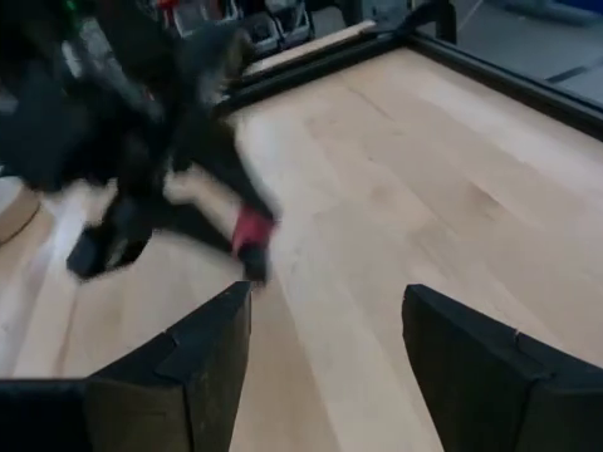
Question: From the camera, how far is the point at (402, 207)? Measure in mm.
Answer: roughly 361 mm

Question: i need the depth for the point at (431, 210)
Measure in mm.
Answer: roughly 348 mm

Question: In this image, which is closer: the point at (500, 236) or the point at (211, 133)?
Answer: the point at (211, 133)

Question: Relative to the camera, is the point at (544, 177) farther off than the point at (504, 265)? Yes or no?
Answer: yes

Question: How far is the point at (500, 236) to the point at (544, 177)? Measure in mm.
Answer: roughly 80 mm

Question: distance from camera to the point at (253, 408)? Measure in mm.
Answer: roughly 253 mm

